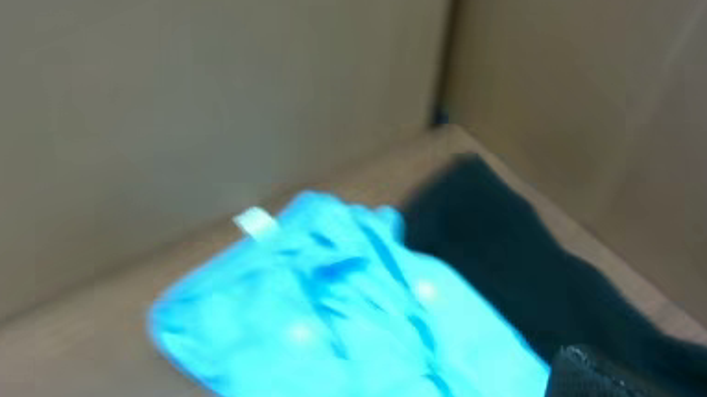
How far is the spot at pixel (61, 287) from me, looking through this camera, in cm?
The camera is 46.7 centimeters from the spot at pixel (61, 287).
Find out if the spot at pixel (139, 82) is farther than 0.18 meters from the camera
yep
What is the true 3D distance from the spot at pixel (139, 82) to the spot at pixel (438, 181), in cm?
It comes to 27.6 centimeters.
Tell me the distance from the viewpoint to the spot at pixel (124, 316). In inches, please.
Around 18.5 inches.
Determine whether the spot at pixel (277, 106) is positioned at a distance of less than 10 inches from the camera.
nope
